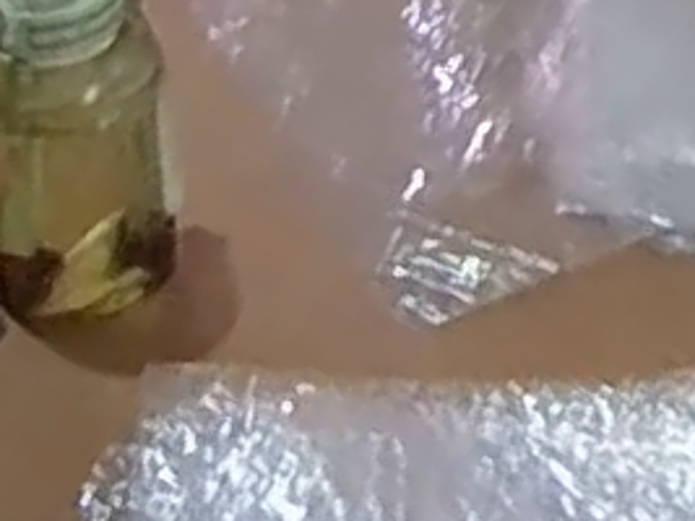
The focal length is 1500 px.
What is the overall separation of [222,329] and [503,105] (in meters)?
0.256

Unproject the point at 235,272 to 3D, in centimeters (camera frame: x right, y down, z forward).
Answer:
(-6.4, 0.7, 85.9)

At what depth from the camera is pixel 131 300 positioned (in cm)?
83.5

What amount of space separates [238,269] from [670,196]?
0.842ft

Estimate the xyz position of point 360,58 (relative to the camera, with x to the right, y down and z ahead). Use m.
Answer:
(0.008, -0.135, 1.009)

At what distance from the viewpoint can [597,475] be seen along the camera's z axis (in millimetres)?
733

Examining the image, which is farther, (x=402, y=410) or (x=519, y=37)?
(x=519, y=37)

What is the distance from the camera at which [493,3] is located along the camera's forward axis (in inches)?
41.61

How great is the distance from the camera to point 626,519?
71.6cm

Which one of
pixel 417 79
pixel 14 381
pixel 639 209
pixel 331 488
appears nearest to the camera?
pixel 331 488

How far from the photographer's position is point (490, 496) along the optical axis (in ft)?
2.386

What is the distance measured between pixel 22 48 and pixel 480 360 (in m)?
0.296

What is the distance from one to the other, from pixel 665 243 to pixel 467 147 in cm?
13.8

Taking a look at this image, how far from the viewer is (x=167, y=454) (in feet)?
2.349

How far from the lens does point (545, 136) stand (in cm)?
94.4

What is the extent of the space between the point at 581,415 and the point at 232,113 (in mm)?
325

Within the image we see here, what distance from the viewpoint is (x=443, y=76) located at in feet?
3.233

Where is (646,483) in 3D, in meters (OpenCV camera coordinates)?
(0.141, 0.106, 0.729)

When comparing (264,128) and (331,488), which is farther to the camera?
(264,128)

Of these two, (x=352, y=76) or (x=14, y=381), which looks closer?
(x=14, y=381)

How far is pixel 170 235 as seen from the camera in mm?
833

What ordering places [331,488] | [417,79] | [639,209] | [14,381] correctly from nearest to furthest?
[331,488]
[14,381]
[639,209]
[417,79]

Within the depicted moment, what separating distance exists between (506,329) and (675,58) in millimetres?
268
